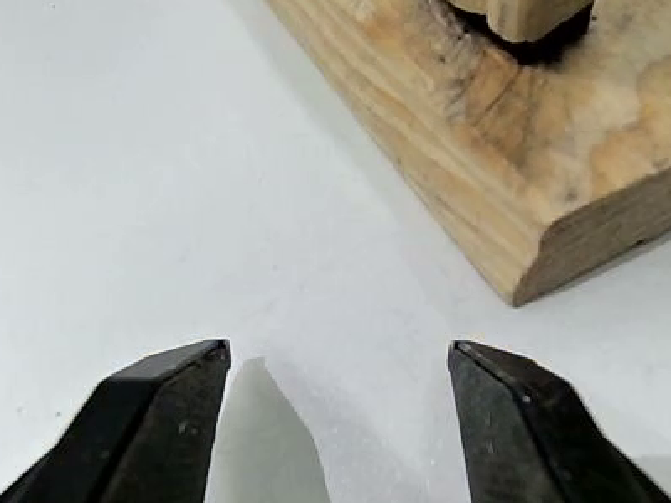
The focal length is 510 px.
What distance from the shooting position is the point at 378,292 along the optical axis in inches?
4.78

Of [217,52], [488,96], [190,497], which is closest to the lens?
[190,497]

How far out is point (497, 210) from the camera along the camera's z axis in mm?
101

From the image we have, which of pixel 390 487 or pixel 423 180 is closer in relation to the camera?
pixel 390 487

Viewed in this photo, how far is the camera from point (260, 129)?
15.4 cm

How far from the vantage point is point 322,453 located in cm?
10.1

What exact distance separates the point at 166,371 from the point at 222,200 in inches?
2.88

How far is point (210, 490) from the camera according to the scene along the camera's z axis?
0.10 m

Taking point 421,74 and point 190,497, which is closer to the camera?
point 190,497

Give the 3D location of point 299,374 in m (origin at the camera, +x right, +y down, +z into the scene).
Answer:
(-0.008, 0.028, 0.112)

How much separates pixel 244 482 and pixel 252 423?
0.01 meters

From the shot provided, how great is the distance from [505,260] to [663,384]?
42 mm

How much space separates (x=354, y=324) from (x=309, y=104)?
2.89 inches

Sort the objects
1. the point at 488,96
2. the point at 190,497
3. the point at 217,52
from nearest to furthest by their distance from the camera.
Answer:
the point at 190,497 < the point at 488,96 < the point at 217,52

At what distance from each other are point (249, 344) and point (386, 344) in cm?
3.2

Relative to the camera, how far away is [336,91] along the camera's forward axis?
0.530ft

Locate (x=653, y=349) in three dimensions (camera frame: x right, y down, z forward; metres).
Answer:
(0.068, 0.021, 0.105)

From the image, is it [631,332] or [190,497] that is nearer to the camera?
[190,497]

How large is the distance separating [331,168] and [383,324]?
0.05 metres

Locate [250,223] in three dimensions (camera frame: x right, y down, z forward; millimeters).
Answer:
(-22, -7, 136)

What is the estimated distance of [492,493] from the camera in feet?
0.23

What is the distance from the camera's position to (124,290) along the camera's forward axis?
0.420 ft

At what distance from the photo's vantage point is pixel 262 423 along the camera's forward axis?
0.349ft
